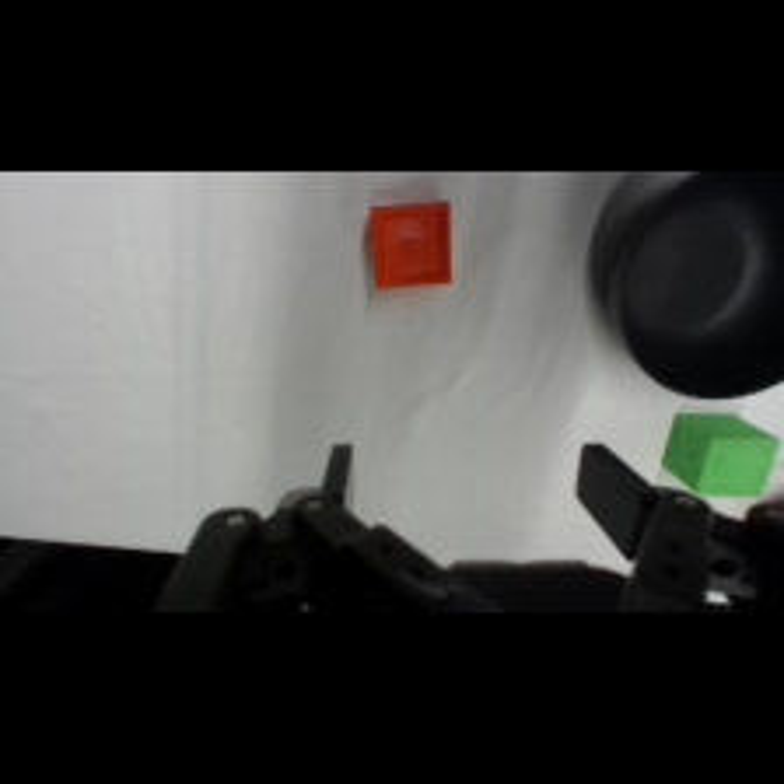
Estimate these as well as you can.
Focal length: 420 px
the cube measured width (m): 0.054
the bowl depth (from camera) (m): 0.355
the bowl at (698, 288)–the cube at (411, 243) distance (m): 0.250
